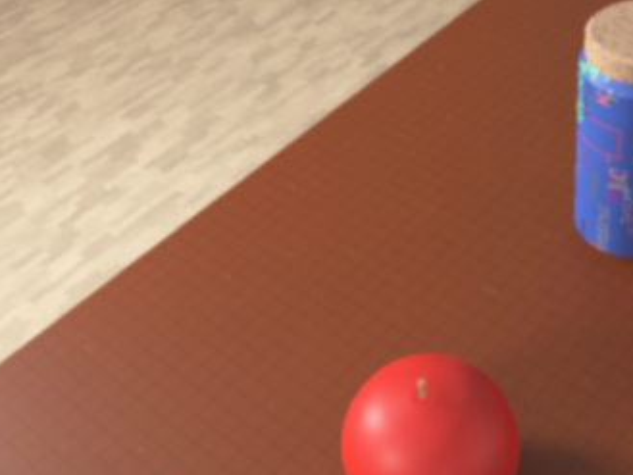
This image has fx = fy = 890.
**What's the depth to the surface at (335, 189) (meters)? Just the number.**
0.588

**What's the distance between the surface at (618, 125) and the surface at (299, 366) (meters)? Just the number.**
0.212

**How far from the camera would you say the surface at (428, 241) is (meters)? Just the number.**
0.539

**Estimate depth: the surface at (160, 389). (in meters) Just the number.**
0.498

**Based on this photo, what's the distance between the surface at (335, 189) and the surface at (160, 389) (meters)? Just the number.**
0.173

